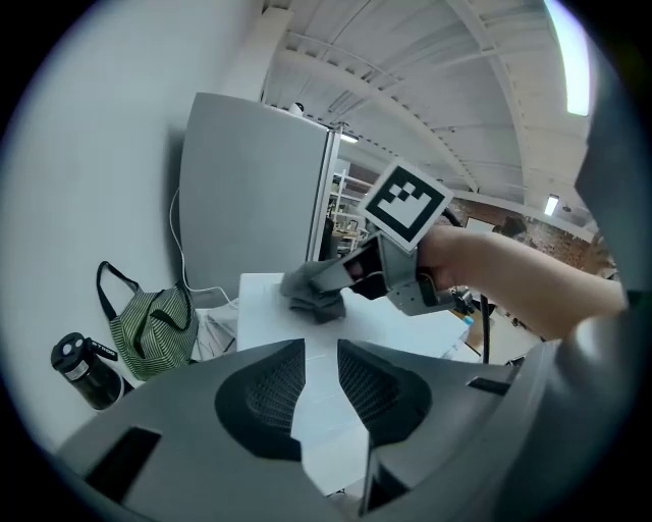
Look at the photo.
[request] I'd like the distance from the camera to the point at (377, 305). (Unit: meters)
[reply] 0.267 metres
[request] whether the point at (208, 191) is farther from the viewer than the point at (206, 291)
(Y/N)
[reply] N
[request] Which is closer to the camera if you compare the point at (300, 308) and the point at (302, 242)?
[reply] the point at (300, 308)
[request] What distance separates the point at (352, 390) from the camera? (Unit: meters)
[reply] 0.081 metres
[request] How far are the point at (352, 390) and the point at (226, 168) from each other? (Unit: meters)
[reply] 0.665 metres
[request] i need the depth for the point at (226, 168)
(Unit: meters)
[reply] 0.451 metres
